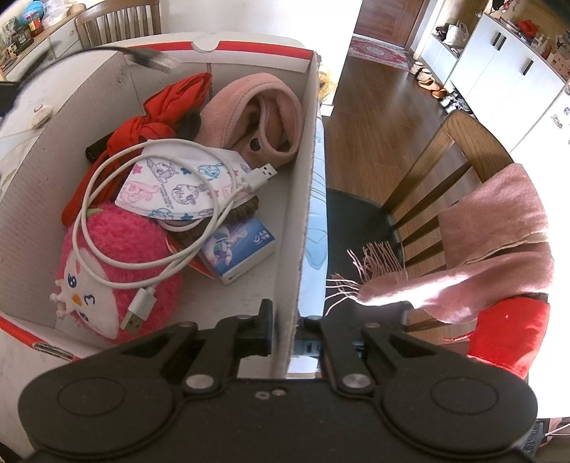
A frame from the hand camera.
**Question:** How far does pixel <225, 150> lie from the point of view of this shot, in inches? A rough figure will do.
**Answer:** 8 inches

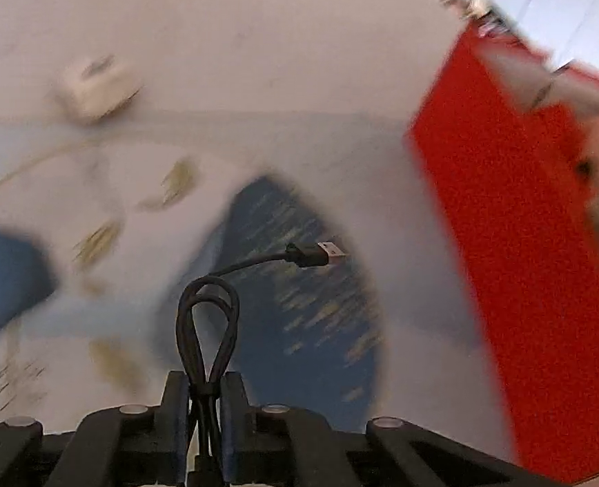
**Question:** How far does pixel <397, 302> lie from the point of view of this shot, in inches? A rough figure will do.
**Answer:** 12 inches

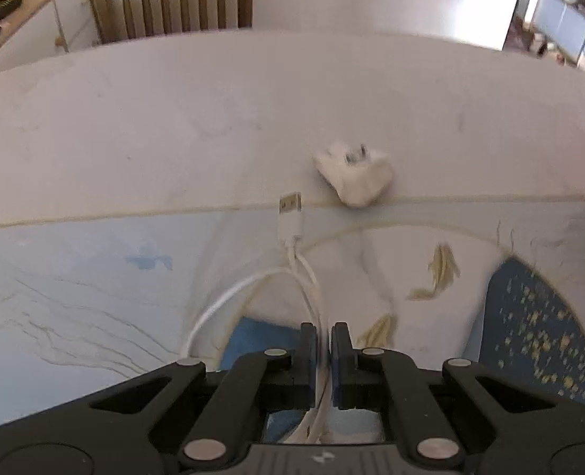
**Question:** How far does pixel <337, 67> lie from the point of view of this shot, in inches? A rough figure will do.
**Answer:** 16 inches

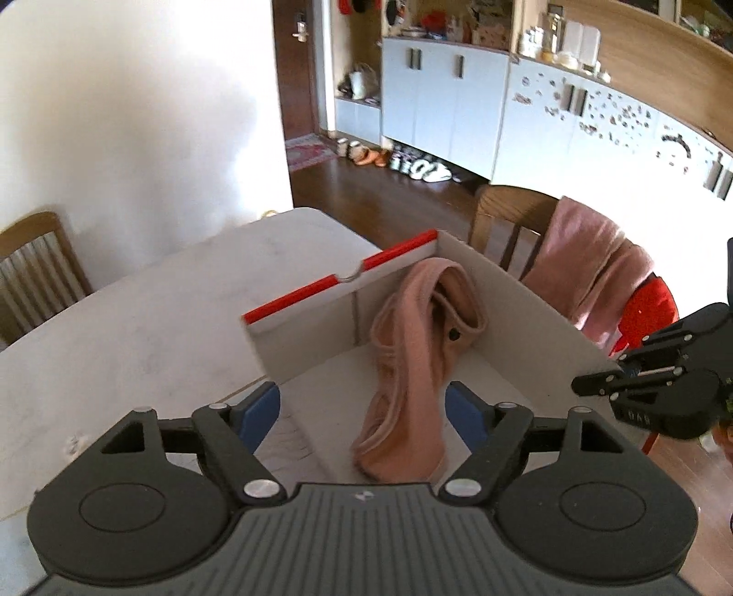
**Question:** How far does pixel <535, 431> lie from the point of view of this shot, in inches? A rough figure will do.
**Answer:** 3 inches

